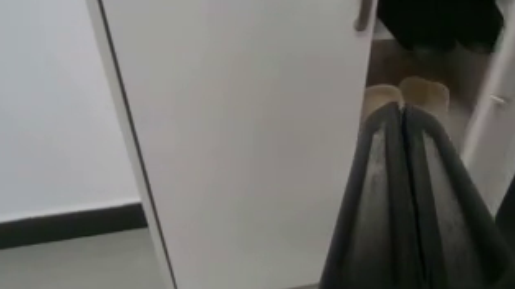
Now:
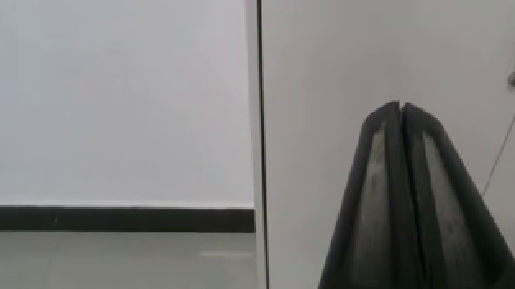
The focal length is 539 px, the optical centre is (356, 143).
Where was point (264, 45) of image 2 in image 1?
[109, 15]
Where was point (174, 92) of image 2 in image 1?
[47, 91]
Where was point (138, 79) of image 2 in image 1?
[5, 82]
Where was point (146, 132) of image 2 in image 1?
[24, 137]
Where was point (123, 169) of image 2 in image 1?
[7, 181]
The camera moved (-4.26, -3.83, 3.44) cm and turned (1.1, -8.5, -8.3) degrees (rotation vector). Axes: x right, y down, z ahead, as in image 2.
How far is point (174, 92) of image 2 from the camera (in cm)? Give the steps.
In image 1: (47, 91)
Lens distortion: small
Without the rotation = (47, 91) rotated by (-1.1, 8.5, 8.3) degrees = (155, 69)
Disparity in y = 69 - 92 = -23 px
Pixels from centre = 69 - 143 = -74 px
Depth = (focal length * move down - pixels from centre * move ahead) / disparity = (539 * (-3.83) - (-74) * 3.44) / (-23) = (-2064.37 - (-254.56)) / (-23) = -1809.81 / (-23) = 78.7 cm
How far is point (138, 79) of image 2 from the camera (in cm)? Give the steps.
In image 1: (5, 82)
Lens distortion: small
Without the rotation = (5, 82) rotated by (-1.1, 8.5, 8.3) degrees = (120, 56)
Disparity in y = 56 - 79 = -23 px
Pixels from centre = 56 - 143 = -87 px
Depth = (focal length * move down - pixels from centre * move ahead) / disparity = (539 * (-3.83) - (-87) * 3.44) / (-23) = (-2064.37 - (-299.28)) / (-23) = -1765.09 / (-23) = 76.7 cm
